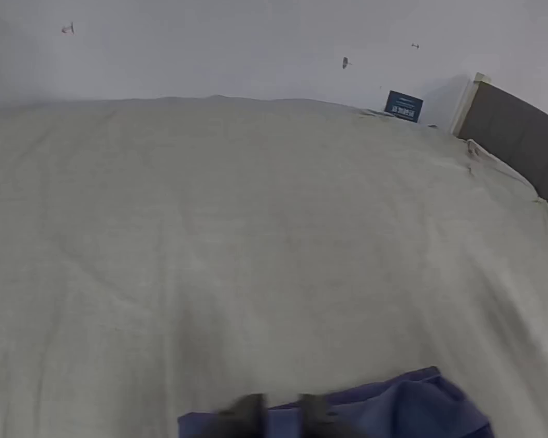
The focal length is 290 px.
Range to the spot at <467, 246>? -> 43.8 cm
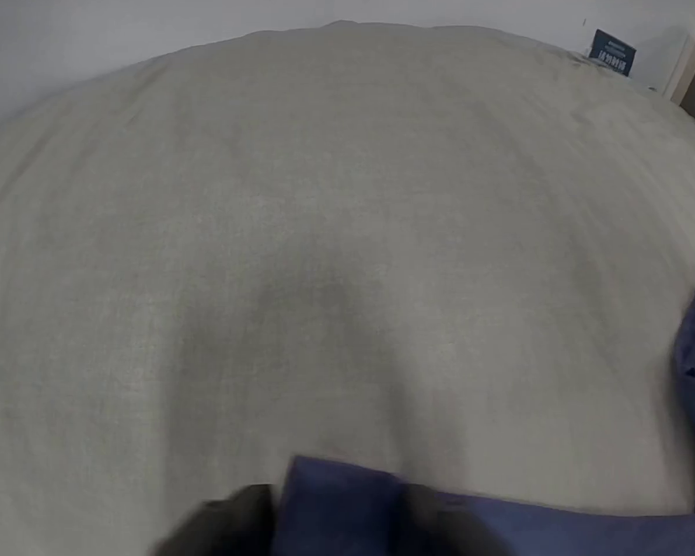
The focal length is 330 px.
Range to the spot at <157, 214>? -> 17.9 cm
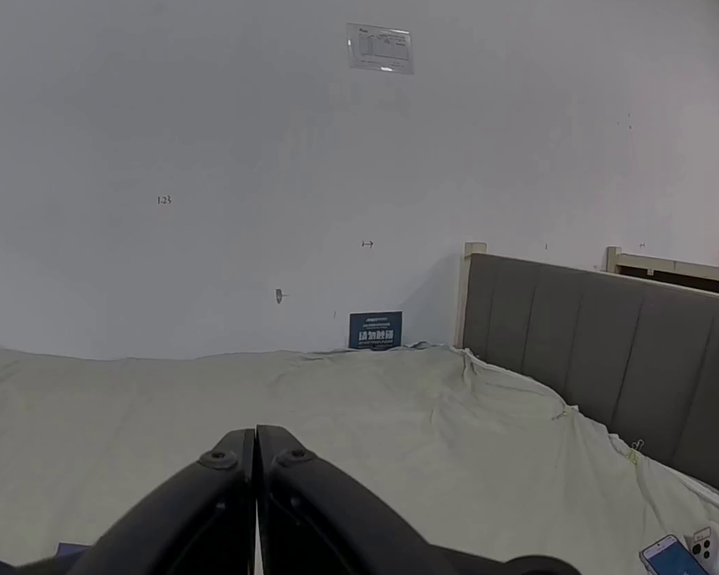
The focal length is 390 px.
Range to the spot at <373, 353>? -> 117.0 cm
